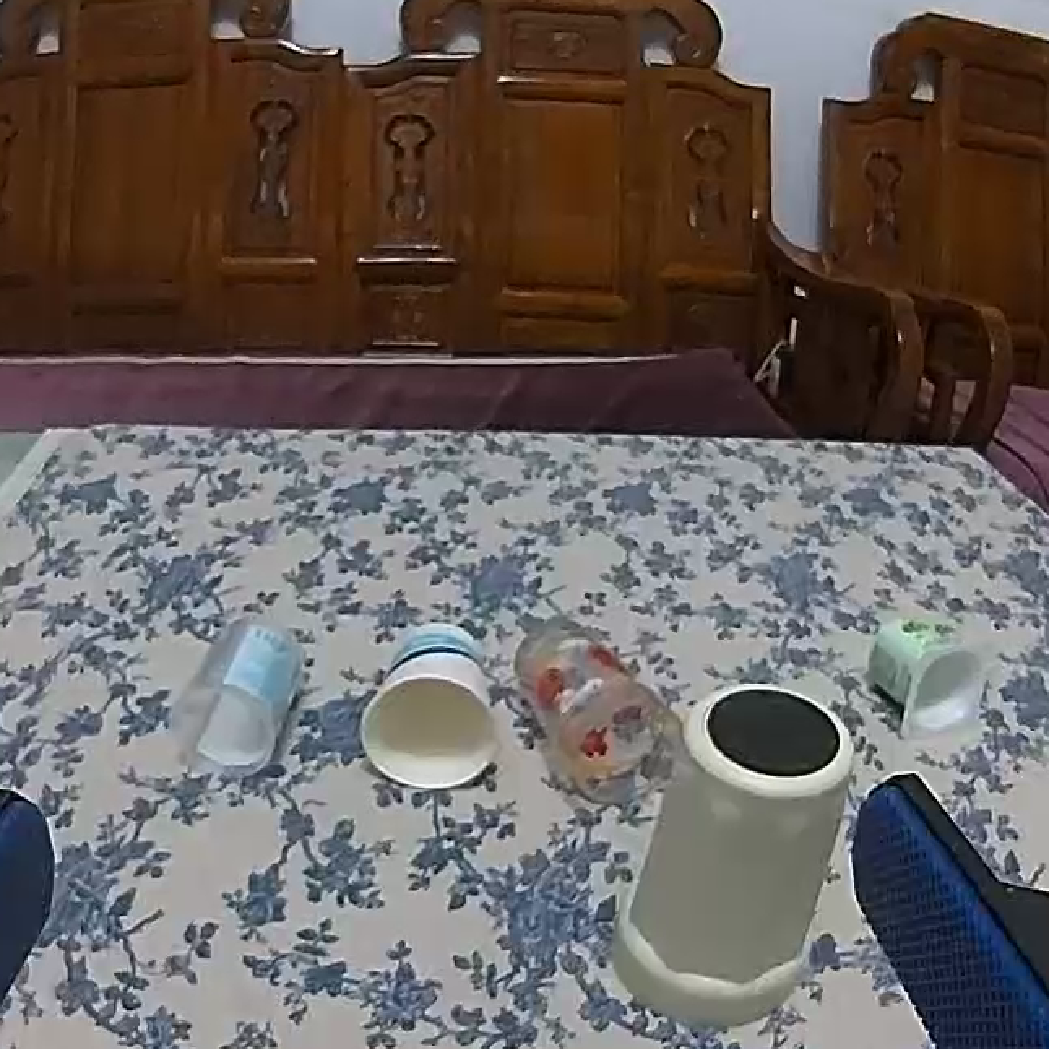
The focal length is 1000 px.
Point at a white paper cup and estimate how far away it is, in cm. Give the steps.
Pixel: (426, 729)
Edge pixels: (366, 707), (491, 707)
Size in the image = 491 - 366 = 125 px
Actual size ≈ 6.5 cm
Depth = focal length * actual size / size in the image = 1000 * 6.5 / 125 = 52.0 cm
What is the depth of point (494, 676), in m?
0.619
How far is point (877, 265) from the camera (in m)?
1.592
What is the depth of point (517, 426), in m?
1.315
